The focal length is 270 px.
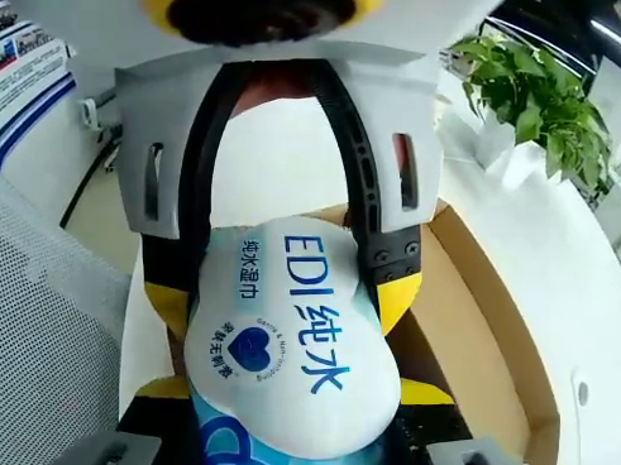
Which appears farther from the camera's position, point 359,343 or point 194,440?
point 359,343

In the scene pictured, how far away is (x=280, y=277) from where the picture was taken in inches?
3.67

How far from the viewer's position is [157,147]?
0.244ft

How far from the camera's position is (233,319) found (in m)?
0.081

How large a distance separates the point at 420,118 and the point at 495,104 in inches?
18.54

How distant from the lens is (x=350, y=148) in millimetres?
79

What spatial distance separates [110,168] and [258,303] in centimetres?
206.3

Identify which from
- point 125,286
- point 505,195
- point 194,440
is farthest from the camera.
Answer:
point 505,195

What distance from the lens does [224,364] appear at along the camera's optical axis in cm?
7.1

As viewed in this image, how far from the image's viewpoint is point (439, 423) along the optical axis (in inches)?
2.35

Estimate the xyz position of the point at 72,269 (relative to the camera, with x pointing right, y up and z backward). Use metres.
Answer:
(-0.226, -0.030, -0.178)

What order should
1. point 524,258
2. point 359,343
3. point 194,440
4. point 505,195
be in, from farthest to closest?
1. point 505,195
2. point 524,258
3. point 359,343
4. point 194,440

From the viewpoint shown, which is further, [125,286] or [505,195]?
[505,195]

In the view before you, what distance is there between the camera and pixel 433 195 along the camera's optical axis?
0.284ft

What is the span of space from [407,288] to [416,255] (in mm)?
16

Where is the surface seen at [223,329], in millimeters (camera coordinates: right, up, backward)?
(-28, -31, -78)

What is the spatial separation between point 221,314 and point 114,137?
7.578ft

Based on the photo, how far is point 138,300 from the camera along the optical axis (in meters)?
0.234

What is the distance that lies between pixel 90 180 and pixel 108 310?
1.949 m

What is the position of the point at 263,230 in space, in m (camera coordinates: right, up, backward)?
(-0.019, 0.001, -0.110)

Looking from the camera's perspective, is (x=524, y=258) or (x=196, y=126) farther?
(x=524, y=258)

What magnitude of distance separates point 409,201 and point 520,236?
429mm

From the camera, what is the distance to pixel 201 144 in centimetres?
7.7
